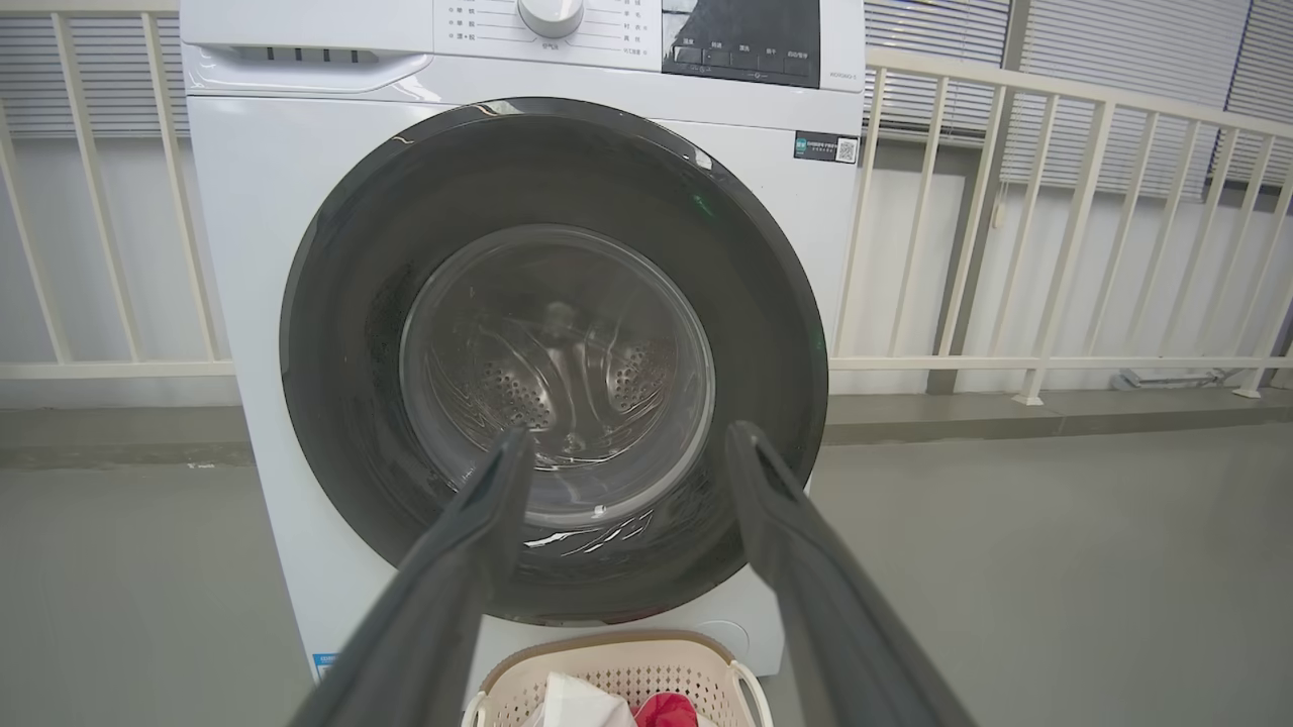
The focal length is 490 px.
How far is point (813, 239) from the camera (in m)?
0.50
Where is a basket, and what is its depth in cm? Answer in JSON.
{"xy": [639, 664], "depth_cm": 61.0}
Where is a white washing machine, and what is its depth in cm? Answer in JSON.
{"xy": [527, 185], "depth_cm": 41.7}
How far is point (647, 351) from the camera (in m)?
0.53
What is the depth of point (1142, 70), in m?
1.50
